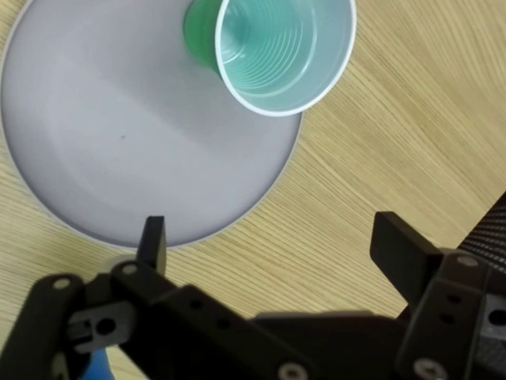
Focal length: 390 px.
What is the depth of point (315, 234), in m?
0.45
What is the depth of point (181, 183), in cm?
36.9
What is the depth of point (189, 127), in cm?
35.0
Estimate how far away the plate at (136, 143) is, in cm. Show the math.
Actual size ≈ 26.6 cm
Edges: (0, 123), (300, 123)
Size in the image = 300 − 0 = 300 px
Distance from the camera = focal length × actual size ÷ size in the image = 390 × 26.6 ÷ 300 = 34.6 cm
